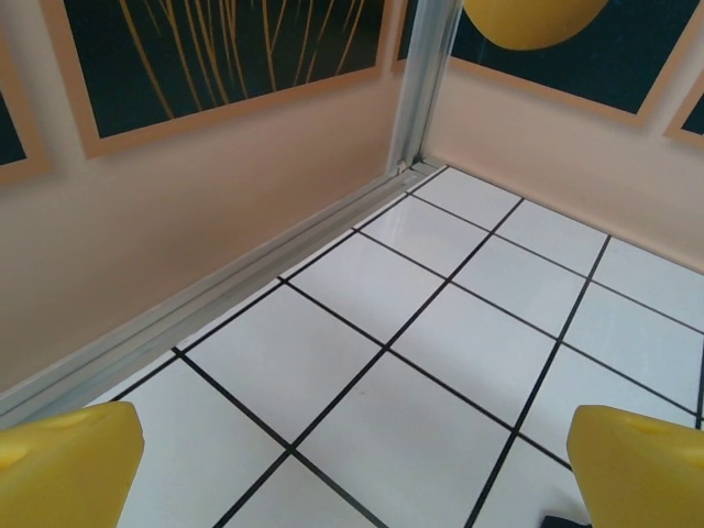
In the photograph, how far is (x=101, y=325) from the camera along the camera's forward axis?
31.5 centimetres

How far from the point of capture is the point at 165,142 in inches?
12.13

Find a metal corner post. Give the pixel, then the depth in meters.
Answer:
(424, 88), 0.537 meters

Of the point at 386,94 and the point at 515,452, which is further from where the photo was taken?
the point at 386,94

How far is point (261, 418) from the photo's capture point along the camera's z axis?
10.24 inches

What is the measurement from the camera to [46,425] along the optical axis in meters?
0.08

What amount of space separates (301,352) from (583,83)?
0.41 metres

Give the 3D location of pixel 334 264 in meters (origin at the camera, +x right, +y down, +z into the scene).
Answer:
(-0.013, -0.002, 0.377)

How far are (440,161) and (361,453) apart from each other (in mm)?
430

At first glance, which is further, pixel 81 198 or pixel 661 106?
pixel 661 106

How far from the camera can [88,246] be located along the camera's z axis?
0.29 metres

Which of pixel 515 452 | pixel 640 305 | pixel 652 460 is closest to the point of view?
pixel 652 460

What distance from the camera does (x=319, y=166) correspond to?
45.9 cm

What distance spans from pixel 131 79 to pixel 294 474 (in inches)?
10.13

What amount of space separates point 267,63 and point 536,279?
0.981 feet

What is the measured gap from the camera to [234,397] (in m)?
0.27

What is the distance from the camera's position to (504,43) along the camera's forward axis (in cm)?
48.4

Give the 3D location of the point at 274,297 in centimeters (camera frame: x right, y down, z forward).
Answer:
(-5.9, 2.4, 33.8)
